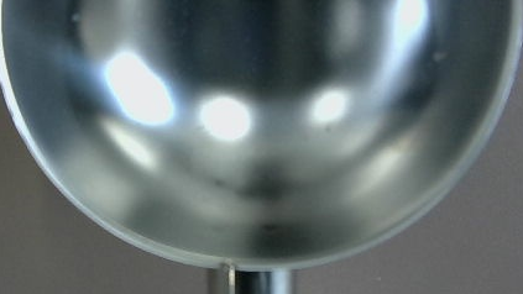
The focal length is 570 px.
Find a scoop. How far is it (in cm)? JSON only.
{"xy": [257, 40], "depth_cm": 11.5}
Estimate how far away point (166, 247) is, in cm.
10.4
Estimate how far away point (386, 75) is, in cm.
10.9
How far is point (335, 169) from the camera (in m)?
0.11
